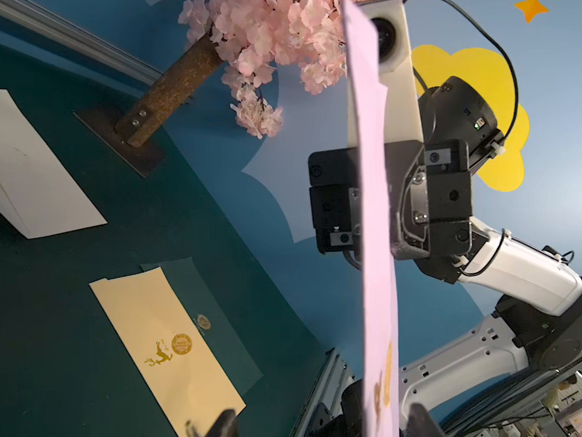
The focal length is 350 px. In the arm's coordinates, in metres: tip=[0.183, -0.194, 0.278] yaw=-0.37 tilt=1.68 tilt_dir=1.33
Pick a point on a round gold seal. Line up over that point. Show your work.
Round gold seal: pixel (181, 341)
Going straight down, the gripper lands: below the image
Offset right in the image ≈ 0.031 m
Offset up in the image ≈ 0.306 m
Image right, in the arm's axes = (cos(yaw), sin(yaw)) = (cos(-0.37), sin(-0.37)) = (0.932, -0.362)
Image up, in the arm's axes = (-sin(yaw), cos(yaw)) = (0.362, 0.932)
Move = offset right × image right + offset up × image up = 0.031 × (0.932, -0.362) + 0.306 × (0.362, 0.932) = (0.140, 0.274) m
Target = tip + move = (0.183, -0.194) + (0.140, 0.274) = (0.323, 0.080) m
Distance to move = √(0.140² + 0.274²) = 0.308 m
Lined up already (within 0.02 m)? 0.308 ≥ 0.02, so no
